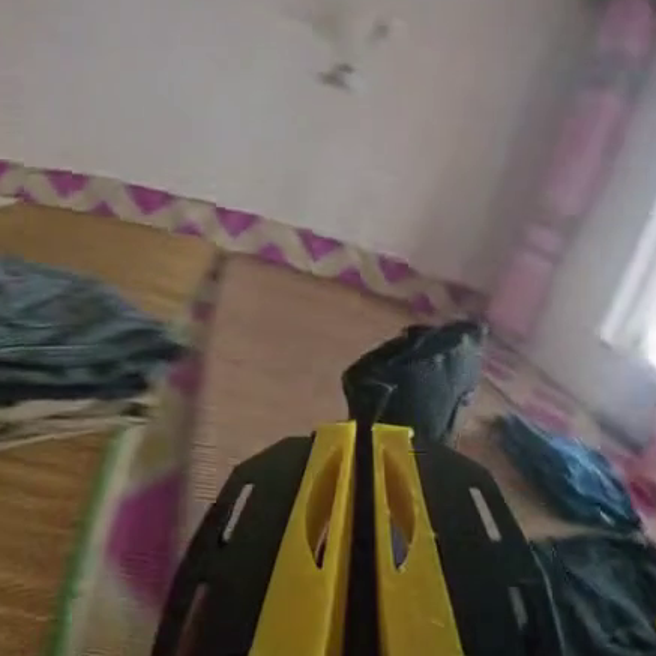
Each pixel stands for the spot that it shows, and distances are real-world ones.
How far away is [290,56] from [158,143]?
77.0 cm

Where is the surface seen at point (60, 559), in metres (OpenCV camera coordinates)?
(-0.266, 0.206, 0.323)

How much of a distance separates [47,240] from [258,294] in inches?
32.62

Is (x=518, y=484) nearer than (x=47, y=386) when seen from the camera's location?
No

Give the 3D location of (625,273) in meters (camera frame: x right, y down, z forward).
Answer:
(1.461, -0.337, 1.809)

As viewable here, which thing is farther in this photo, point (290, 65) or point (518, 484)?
point (290, 65)

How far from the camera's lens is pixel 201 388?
754mm

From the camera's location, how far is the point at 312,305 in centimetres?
163.8

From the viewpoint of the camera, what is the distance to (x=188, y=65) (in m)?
1.870

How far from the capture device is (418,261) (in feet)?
8.194

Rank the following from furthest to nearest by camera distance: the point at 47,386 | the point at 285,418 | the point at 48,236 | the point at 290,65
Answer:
the point at 290,65
the point at 48,236
the point at 285,418
the point at 47,386

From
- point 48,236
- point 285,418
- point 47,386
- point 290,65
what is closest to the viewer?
point 47,386

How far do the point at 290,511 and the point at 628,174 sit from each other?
258.2 cm

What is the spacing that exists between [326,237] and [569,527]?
1946 mm

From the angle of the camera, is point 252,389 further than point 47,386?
Yes

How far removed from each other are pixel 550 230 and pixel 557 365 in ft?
2.529

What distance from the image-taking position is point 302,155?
216.0cm

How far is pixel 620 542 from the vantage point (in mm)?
634

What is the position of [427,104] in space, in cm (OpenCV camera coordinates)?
(50.6, -124.0, 215.2)

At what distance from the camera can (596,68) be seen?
6.600 feet

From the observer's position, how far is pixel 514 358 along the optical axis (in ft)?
7.061

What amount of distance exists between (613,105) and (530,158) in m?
0.599

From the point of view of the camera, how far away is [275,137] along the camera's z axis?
6.886 feet
